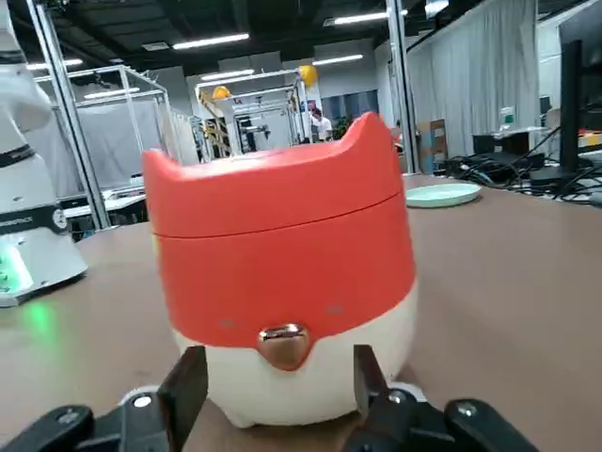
### At what distance from the camera does the point at column 444, row 383 appear?
(a) 0.92 m
(b) 0.49 m
(c) 1.72 m
(d) 0.26 m
d

### Determine whether the point at column 136, row 385 is located at a distance greater than 0.1 m from the camera.
(a) No
(b) Yes
b

### Can you measure the point at column 176, row 197 to the point at column 368, row 125?
(a) 0.10 m
(b) 0.19 m
a

### Tell me the distance from the camera to the point at column 422, row 183.
(a) 2.40 m
(b) 1.10 m
b

